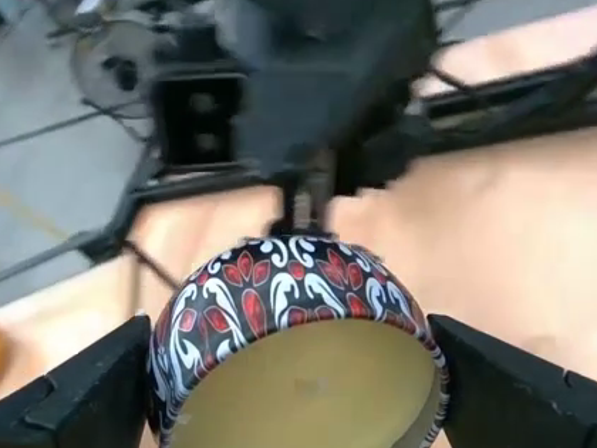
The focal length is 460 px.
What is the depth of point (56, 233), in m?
2.421
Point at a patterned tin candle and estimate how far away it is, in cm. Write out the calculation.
Location: (299, 397)
Opposite edges: (148, 369), (445, 369)
Size in pixels = 445 − 148 = 297 px
True size ≈ 5.7 cm
Distance from the camera = focal length × true size / size in pixels = 460 × 5.7 / 297 = 8.8 cm
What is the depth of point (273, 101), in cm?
11.5
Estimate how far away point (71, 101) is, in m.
3.444
